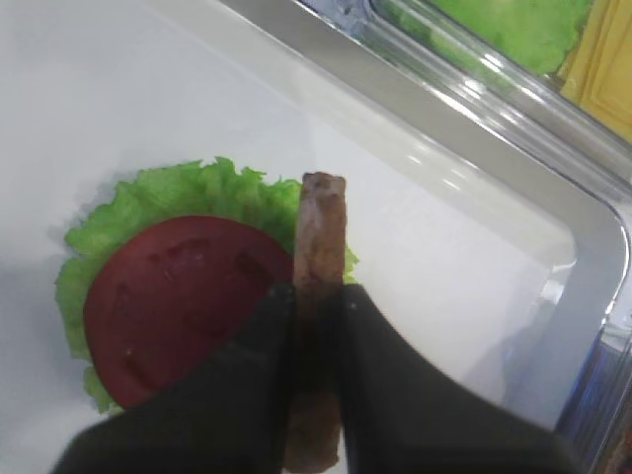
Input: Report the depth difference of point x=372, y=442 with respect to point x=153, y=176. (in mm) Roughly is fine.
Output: -134
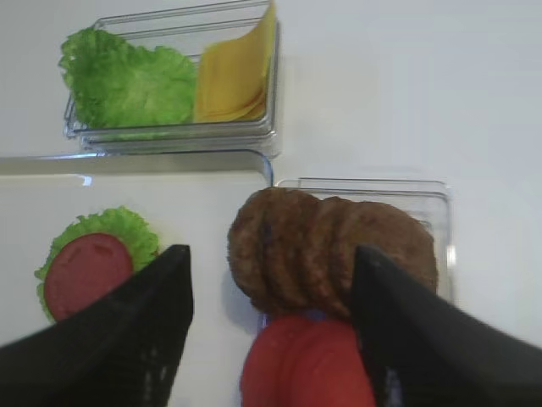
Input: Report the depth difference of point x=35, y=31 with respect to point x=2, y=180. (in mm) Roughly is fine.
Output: 88
